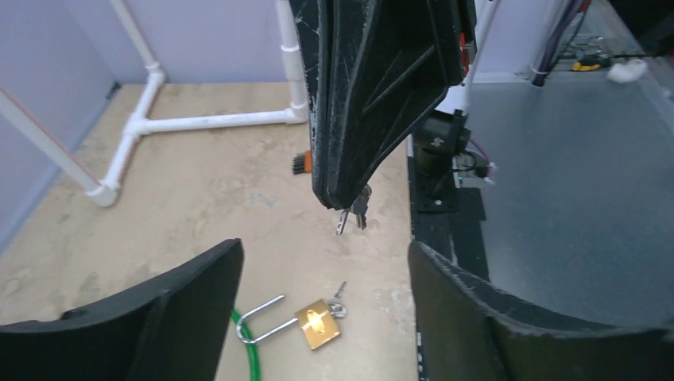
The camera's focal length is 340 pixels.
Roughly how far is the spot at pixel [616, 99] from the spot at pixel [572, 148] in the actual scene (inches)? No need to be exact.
My estimate is 8 inches.

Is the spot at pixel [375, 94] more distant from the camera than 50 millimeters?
Yes

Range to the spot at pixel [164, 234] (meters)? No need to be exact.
I'd say 0.59 meters.

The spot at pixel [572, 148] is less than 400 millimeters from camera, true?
No

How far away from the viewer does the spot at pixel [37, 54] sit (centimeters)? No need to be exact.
The camera is 68 centimeters from the spot at pixel [37, 54].

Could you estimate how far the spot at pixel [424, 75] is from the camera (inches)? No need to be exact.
Its depth is about 6 inches.

